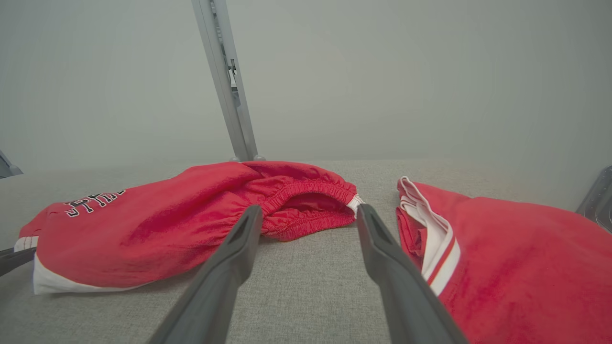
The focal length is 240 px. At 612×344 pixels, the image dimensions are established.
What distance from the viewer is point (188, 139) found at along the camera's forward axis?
2.304ft

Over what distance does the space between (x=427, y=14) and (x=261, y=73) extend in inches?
15.05

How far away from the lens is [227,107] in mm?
640

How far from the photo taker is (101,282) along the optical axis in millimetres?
178

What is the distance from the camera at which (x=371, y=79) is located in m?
0.56

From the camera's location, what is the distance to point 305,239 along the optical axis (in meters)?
0.23

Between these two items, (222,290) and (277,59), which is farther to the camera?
(277,59)

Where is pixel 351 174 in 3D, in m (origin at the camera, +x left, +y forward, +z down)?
(-0.065, 0.346, -0.026)

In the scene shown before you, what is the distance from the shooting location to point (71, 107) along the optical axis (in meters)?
0.69

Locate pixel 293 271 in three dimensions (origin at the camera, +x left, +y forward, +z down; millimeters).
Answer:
(11, 204, 68)

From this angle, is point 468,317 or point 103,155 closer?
point 468,317

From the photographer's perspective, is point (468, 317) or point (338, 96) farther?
point (338, 96)

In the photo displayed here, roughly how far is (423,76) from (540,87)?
25.8cm

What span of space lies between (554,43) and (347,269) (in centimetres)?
66.0

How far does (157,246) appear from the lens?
0.590 ft

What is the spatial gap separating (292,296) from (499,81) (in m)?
0.64

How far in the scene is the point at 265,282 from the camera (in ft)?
0.64

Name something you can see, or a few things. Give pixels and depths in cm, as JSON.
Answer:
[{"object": "folded garment", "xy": [517, 262], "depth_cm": 17.2}]
